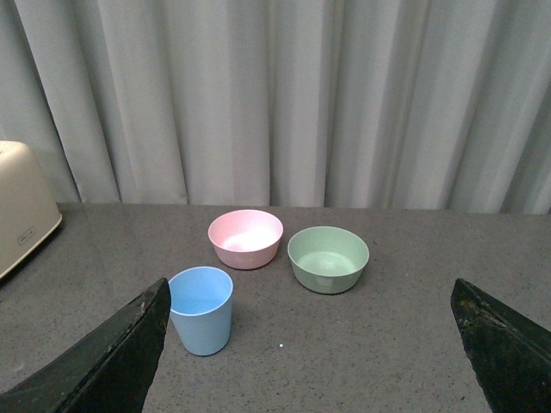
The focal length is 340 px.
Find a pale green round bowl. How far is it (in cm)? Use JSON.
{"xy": [328, 257], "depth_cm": 55.0}
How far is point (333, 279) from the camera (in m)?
0.465
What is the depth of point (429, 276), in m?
0.523
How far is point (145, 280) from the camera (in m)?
0.516
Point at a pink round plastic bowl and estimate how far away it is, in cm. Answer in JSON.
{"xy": [244, 237], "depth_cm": 60.1}
